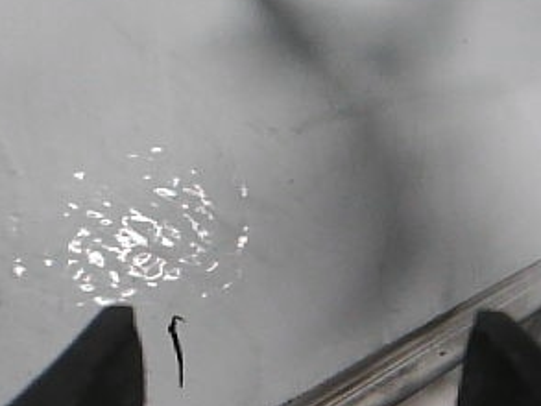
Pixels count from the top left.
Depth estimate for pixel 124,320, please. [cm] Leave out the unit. 10.9
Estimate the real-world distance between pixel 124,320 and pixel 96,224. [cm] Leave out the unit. 15.4
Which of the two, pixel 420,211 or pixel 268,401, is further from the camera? pixel 420,211
